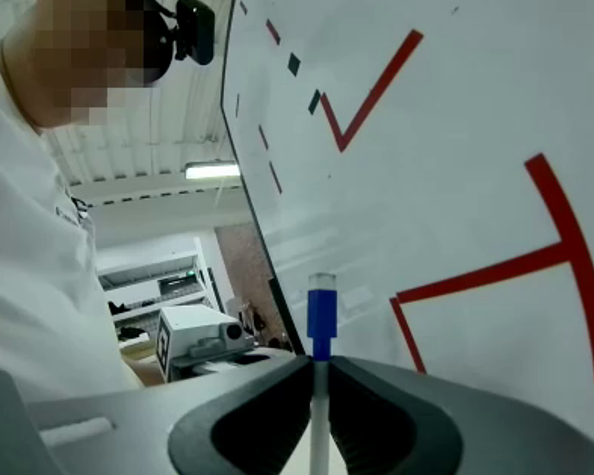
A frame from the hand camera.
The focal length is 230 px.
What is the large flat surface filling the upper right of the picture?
It is a white board with red and dark strips on it.
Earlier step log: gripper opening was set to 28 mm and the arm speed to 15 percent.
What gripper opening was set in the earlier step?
The gripper opening was set to 28 mm.
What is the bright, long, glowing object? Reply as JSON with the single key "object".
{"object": "ceiling light"}
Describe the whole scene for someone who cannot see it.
A gripper's dark fingertips are at the bottom of the view, in front of a white board marked with red lines and small dark pieces. A person in a white top stands on the left with their face pixelated. Behind them is a room with shelves and a bright ceiling light.
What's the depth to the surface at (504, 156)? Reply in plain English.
Estimated at 8.2 cm.
